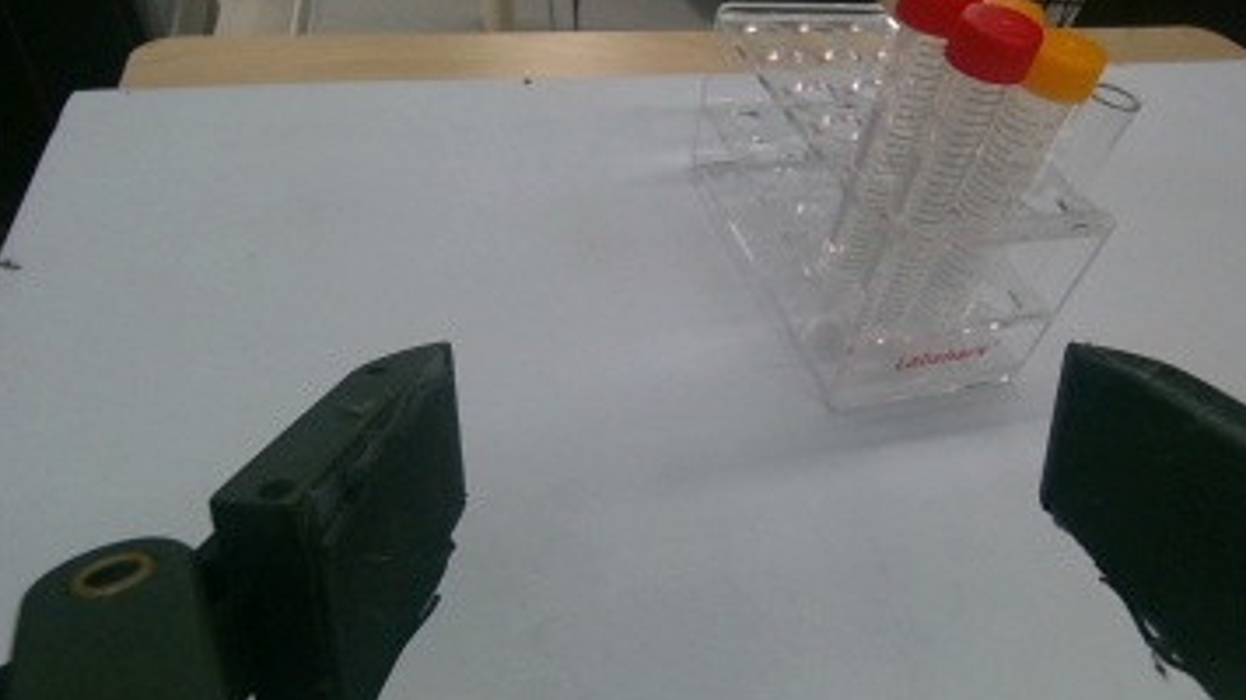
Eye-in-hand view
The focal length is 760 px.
- Would a gripper entering from the left border of the photo reach the red cap at pixel (925, 8) sooner than one entering from the right border?
= no
- If the robot turns its camera a little to the left, does the red cap at pixel (925, 8) move toward the middle of the view?
= no
